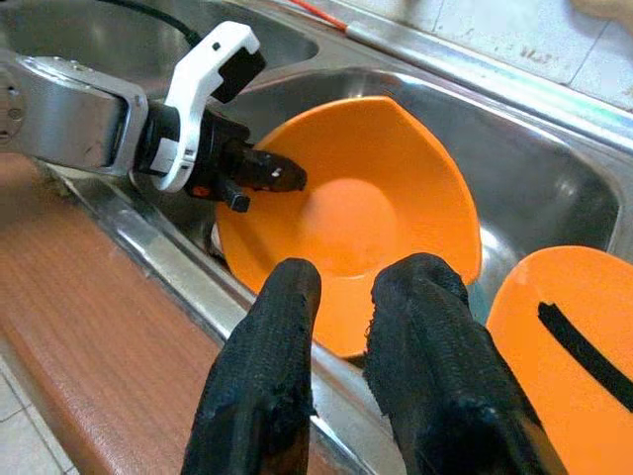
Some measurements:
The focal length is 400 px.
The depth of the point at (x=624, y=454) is 7 inches.
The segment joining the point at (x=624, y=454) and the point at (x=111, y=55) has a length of 28 inches.
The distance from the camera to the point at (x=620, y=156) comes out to 15 inches.
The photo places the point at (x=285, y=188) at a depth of 12 inches.
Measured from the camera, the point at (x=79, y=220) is 10 inches away.
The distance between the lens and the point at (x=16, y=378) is 7 inches.
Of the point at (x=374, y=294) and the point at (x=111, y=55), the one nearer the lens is the point at (x=374, y=294).
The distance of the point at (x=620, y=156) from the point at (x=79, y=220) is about 19 inches.
